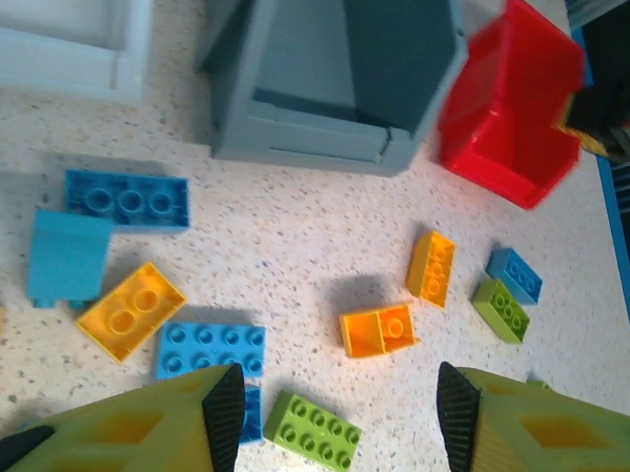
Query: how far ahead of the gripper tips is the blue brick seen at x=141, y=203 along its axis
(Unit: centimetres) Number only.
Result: 14.7
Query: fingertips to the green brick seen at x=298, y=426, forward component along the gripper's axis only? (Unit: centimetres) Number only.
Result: 11.2
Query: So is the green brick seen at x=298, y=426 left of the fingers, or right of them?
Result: left
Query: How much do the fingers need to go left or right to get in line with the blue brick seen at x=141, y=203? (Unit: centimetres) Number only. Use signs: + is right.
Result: -11.6
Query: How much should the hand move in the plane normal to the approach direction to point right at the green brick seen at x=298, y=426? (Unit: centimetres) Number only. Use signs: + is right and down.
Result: (-2.8, 15.7)
